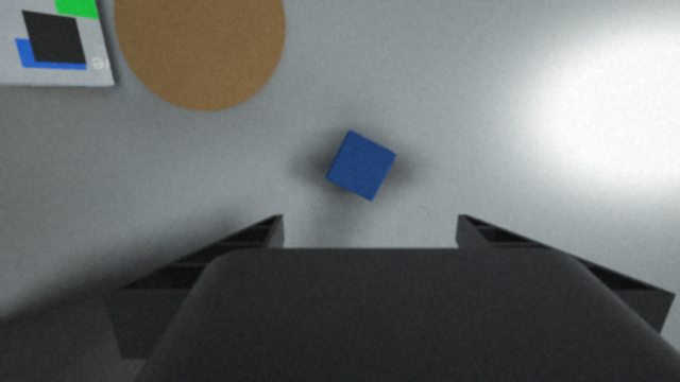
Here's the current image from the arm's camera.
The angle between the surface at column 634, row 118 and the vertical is 90 degrees.
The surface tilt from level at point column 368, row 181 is 0 degrees.
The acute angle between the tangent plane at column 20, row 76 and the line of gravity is 30 degrees.
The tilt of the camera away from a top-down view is 11 degrees.
